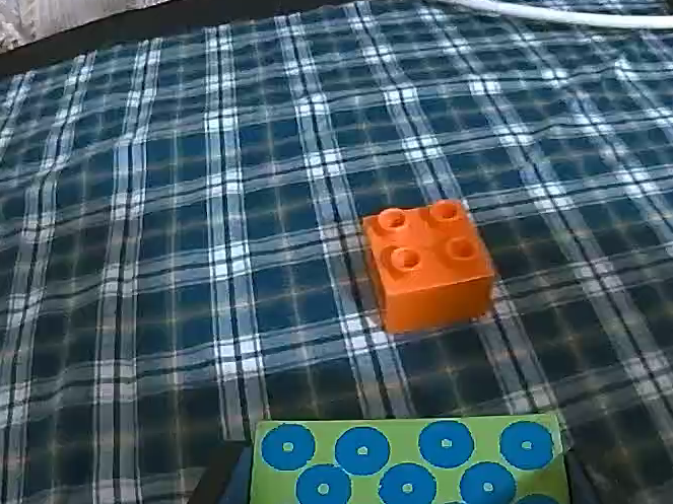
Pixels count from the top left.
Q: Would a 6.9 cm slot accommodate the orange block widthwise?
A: Yes
